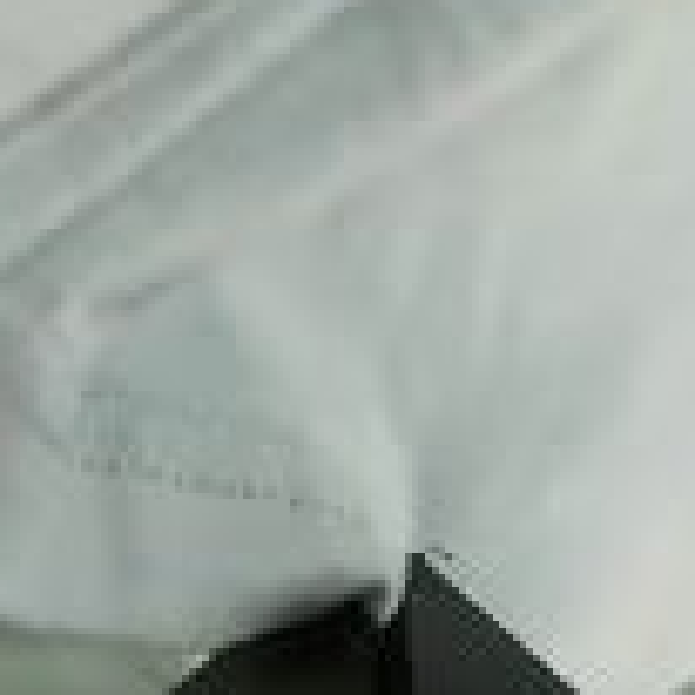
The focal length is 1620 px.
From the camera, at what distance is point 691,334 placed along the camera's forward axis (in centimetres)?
23.6

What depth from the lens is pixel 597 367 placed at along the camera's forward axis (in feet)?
0.74

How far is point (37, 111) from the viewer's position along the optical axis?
143 mm

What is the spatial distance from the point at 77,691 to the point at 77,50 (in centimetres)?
8.0

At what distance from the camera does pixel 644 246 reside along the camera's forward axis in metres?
0.22

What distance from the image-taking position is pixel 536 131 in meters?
0.19

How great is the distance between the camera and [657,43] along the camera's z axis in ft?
0.64

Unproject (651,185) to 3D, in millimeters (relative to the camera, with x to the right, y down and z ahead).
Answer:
(40, -21, 211)

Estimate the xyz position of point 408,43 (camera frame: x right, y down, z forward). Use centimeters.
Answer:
(0.6, -3.1, 16.6)

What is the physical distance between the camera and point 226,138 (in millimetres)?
157

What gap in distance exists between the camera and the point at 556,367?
0.22 meters

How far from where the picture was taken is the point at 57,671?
0.18 metres

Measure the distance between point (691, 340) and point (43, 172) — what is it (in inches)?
4.77

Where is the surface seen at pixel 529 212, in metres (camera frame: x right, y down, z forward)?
(0.022, -0.016, 0.198)
